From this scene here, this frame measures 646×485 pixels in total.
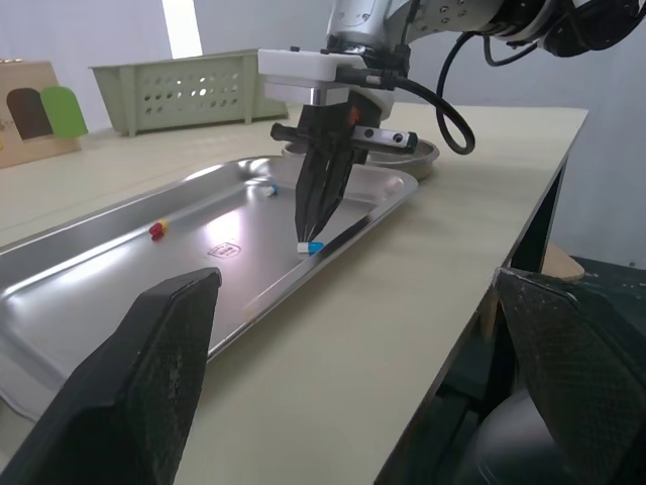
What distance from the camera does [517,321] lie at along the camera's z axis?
0.091 meters

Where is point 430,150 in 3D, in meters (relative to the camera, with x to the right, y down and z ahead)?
(0.106, -0.096, 0.410)

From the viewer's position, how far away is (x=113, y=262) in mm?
283

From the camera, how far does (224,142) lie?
23.13 inches

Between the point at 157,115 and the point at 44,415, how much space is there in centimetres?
71.6

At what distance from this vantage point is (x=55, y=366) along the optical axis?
0.620ft

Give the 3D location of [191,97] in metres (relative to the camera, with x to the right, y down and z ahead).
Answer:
(-0.233, -0.248, 0.674)

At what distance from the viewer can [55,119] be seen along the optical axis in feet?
1.937

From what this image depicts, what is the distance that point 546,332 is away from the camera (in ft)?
0.261

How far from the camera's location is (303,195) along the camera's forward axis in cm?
26.6

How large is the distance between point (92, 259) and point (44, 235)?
3.4 centimetres

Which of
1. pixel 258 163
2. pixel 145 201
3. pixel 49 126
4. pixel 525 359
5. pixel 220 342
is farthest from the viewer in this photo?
pixel 49 126

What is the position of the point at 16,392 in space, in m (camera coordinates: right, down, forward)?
(-0.120, 0.058, 0.151)

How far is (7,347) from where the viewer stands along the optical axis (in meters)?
0.195

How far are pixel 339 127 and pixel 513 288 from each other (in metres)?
0.182

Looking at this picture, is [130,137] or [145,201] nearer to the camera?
[145,201]

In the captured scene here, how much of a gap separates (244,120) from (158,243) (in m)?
0.456

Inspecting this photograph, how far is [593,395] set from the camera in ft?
0.219

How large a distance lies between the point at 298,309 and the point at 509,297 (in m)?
0.133

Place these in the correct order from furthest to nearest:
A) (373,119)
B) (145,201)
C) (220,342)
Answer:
(145,201) > (373,119) > (220,342)

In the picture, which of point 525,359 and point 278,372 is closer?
point 525,359

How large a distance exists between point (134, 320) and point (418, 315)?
161 millimetres

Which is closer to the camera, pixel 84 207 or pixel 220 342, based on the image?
pixel 220 342
